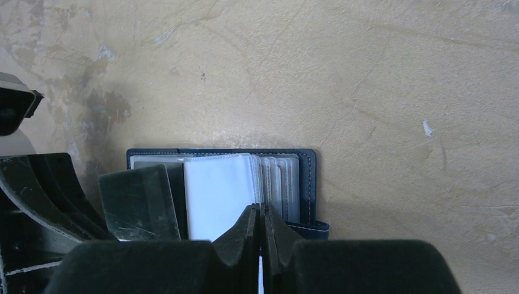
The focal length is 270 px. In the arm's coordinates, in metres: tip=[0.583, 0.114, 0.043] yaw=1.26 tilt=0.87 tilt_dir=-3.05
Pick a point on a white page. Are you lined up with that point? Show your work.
White page: at (218, 174)
Going straight down, the gripper lands at: (277, 208)
Error right in the picture: about -0.031 m
Error up in the picture: about 0.022 m
Picture right, in the arm's axes = (cos(yaw), sin(yaw)) = (cos(1.26), sin(1.26)) = (0.306, 0.952)
Picture up, in the arm's axes = (-sin(yaw), cos(yaw)) = (-0.952, 0.306)
Move = error right * picture right + error up * picture up = -0.031 * (0.306, 0.952) + 0.022 * (-0.952, 0.306) = (-0.030, -0.023) m
Target = tip + move = (0.583, 0.114) + (-0.030, -0.023) = (0.553, 0.091) m
Length of the move = sqrt((-0.030)^2 + (-0.023)^2) = 0.038 m
Lined up (within 0.02 m)? 0.038 >= 0.02, so no
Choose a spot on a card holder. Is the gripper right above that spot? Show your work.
Card holder: at (312, 229)
Going straight down, the gripper lands at: (277, 208)
Error right in the picture: about 0.024 m
Error up in the picture: about -0.010 m
Picture right, in the arm's axes = (cos(yaw), sin(yaw)) = (cos(1.26), sin(1.26)) = (0.306, 0.952)
Picture up, in the arm's axes = (-sin(yaw), cos(yaw)) = (-0.952, 0.306)
Move = error right * picture right + error up * picture up = 0.024 * (0.306, 0.952) + (-0.010) * (-0.952, 0.306) = (0.017, 0.020) m
Target = tip + move = (0.583, 0.114) + (0.017, 0.020) = (0.600, 0.134) m
Length of the move = sqrt(0.017^2 + 0.020^2) = 0.026 m
Lined up (within 0.02 m)? 0.026 >= 0.02, so no
